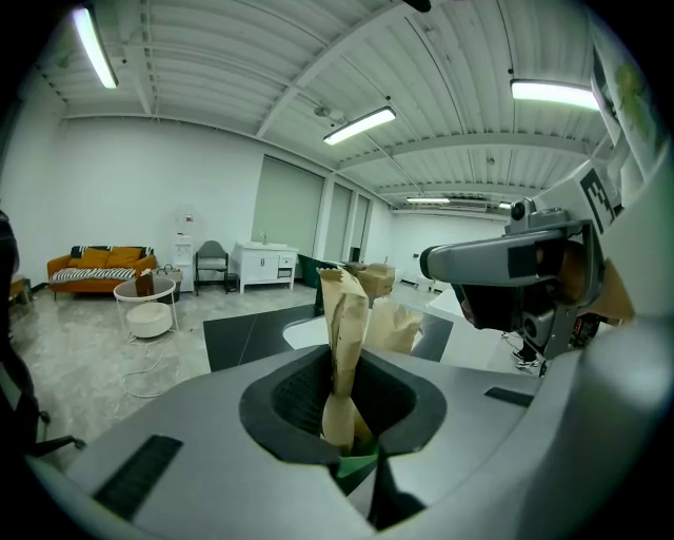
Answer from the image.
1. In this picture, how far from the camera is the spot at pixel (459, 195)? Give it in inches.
Around 159.5 in.
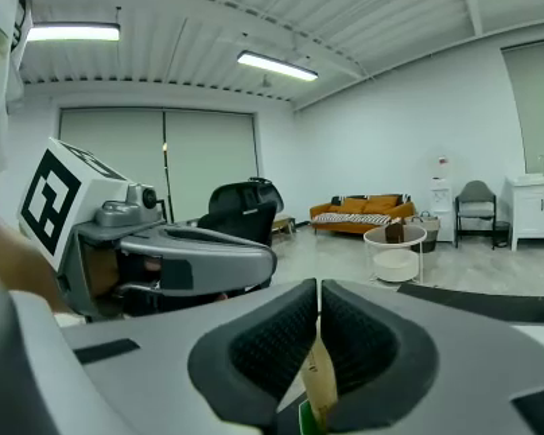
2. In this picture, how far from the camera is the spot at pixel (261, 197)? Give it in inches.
Around 51.1 in.
